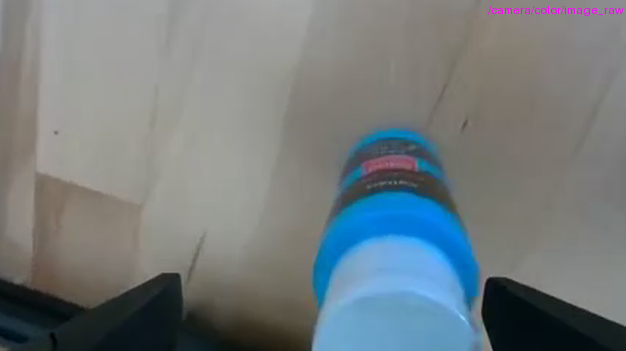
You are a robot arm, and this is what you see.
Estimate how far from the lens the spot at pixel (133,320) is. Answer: About 78 mm
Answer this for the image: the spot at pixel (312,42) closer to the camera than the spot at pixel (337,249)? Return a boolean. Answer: False
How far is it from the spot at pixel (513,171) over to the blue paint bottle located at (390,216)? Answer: About 86 mm
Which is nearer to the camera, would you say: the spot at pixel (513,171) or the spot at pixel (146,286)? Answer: The spot at pixel (146,286)
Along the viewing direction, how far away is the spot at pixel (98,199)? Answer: About 188 mm
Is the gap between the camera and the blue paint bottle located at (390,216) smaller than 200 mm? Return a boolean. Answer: True
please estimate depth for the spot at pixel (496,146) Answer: About 161 mm
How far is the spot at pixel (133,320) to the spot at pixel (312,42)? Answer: About 110 mm
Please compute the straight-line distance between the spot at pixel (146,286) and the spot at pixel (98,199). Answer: About 109 mm
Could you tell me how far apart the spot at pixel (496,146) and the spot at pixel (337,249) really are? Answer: About 88 mm
